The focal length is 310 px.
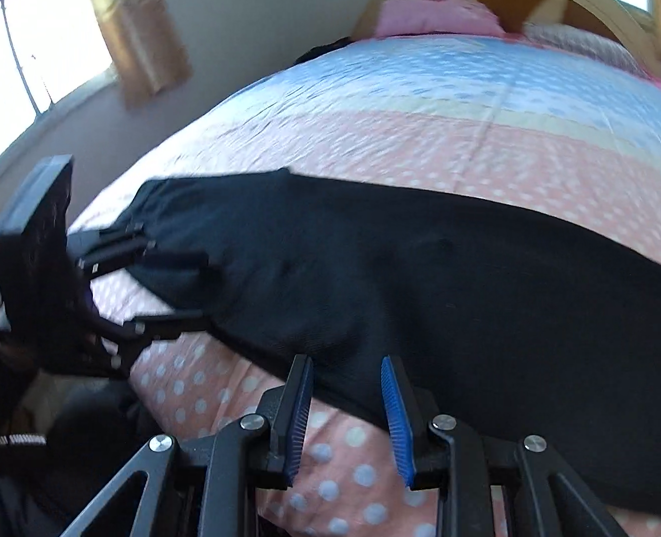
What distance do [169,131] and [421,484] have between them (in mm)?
1695

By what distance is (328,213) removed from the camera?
0.24 m

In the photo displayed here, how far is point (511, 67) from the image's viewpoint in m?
0.52

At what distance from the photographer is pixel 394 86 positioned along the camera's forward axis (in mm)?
468

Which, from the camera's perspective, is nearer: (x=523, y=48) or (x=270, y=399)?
(x=270, y=399)

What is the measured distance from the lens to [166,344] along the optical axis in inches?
7.91

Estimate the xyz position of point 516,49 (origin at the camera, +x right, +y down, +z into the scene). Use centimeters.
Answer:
(62.0, -76.5, 70.0)

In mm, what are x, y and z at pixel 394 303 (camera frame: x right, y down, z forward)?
(35, 19, 164)

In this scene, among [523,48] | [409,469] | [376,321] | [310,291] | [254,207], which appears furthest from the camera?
[523,48]

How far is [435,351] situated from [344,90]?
53.3 cm

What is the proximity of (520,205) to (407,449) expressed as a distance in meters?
0.21

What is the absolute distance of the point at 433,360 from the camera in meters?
0.14

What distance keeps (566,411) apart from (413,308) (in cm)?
9.8

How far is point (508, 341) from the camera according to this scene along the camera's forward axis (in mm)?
129

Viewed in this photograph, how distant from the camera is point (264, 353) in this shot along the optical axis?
0.17 meters

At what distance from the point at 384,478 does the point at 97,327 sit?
0.562 ft

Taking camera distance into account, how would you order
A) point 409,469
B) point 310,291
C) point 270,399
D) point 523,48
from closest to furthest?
point 409,469, point 270,399, point 310,291, point 523,48

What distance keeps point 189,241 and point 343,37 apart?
2.06 m

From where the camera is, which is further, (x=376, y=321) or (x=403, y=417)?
(x=376, y=321)

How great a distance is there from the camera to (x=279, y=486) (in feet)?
0.20

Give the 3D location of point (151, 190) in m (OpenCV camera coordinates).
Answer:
(-0.249, -0.111, 0.365)

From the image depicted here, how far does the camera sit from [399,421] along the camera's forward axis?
7.7 cm

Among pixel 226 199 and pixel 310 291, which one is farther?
pixel 226 199
